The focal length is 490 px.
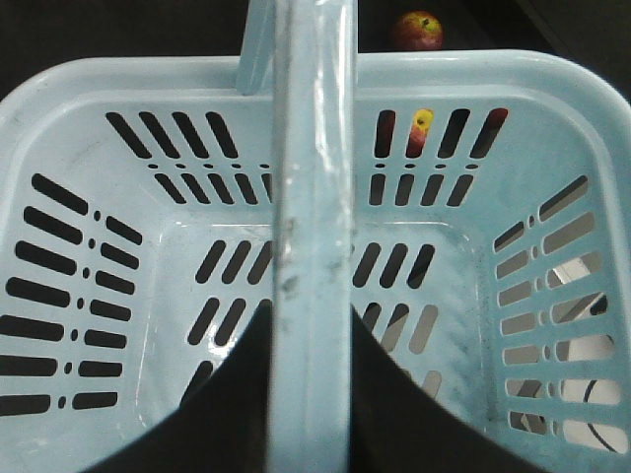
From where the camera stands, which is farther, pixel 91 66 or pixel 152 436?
pixel 91 66

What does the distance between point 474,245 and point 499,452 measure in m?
0.274

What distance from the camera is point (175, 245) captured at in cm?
34.1

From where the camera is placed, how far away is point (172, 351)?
318 millimetres

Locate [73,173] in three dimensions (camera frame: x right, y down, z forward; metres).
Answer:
(-0.121, -0.021, 0.252)

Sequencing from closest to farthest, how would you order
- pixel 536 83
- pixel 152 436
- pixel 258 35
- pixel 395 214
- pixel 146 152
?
pixel 152 436
pixel 258 35
pixel 536 83
pixel 146 152
pixel 395 214

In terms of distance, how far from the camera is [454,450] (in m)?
0.063

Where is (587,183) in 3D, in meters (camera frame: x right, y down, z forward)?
(0.118, -0.014, 0.211)

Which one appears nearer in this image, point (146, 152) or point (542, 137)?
point (542, 137)

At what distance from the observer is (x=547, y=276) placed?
24.8 cm

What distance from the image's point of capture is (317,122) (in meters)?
0.087

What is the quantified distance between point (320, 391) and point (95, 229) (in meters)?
0.238

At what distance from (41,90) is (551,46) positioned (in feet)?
2.259

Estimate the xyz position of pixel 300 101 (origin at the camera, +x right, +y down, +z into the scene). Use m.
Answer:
(-0.002, -0.021, 0.088)

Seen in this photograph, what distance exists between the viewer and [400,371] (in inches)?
3.42

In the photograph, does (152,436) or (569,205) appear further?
(569,205)

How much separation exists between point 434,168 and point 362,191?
1.89 inches

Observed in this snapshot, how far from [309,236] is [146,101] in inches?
6.76

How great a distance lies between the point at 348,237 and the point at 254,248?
259mm

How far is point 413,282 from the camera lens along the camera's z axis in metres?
0.321

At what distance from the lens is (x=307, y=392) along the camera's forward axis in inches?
2.94

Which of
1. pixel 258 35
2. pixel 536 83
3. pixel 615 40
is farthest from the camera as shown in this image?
pixel 615 40

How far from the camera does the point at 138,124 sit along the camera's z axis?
0.801 feet
